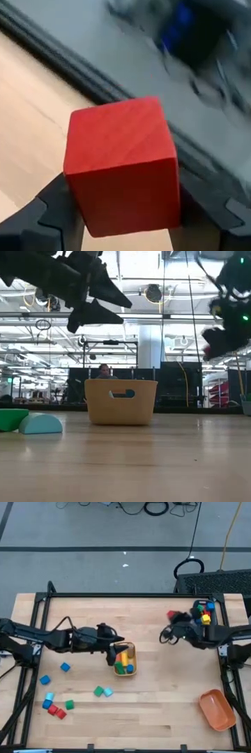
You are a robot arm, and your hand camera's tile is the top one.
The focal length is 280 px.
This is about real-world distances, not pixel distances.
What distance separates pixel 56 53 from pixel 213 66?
7.751 ft

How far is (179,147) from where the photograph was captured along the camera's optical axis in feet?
1.105

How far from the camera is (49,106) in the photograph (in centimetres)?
31.4

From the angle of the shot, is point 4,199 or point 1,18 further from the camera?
point 1,18

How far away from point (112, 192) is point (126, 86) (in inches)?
71.45

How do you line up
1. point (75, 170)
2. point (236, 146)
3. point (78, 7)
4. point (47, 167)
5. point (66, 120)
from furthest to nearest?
point (78, 7)
point (236, 146)
point (66, 120)
point (47, 167)
point (75, 170)

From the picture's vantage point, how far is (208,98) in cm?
219.4

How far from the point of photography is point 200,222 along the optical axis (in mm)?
72

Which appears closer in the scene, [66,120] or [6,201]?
[6,201]

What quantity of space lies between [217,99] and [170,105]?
0.514 metres

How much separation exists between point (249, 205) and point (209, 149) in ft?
4.992

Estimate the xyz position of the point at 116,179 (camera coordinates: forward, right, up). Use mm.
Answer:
(75, -3, -15)

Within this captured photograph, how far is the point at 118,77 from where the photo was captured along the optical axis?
6.233 ft

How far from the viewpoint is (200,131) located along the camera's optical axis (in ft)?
6.162

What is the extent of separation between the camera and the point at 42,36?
0.365 m

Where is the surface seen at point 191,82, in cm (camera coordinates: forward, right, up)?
(225.8, 52.1, 34.7)

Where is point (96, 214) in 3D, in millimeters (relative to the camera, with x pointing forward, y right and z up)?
(82, -9, -27)

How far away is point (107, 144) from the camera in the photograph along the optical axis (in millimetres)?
79

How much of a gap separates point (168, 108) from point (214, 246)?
6.103 feet

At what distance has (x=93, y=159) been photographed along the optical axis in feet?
0.248

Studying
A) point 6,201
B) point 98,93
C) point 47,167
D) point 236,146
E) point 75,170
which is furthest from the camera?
point 236,146

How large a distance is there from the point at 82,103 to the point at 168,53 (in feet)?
7.240

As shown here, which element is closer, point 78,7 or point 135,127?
point 135,127
